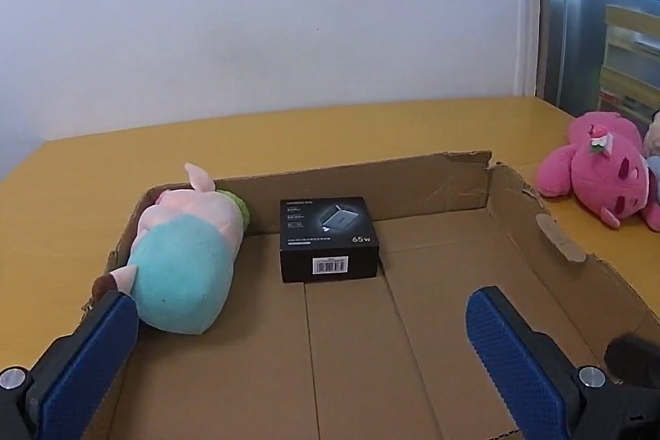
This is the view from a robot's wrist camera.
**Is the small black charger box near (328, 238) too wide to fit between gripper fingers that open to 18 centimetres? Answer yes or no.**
no

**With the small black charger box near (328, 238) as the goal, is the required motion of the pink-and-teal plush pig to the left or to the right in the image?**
right

